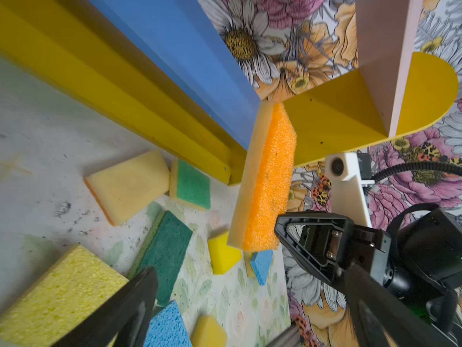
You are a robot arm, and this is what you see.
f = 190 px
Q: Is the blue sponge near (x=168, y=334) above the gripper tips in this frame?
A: no
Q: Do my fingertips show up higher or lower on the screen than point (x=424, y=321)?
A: higher
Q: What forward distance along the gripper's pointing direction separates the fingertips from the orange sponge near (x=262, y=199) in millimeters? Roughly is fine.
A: about 64 mm
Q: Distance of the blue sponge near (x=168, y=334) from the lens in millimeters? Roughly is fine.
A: about 274 mm
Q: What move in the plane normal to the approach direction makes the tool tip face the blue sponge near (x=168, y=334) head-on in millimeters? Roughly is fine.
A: left 117 mm; down 232 mm
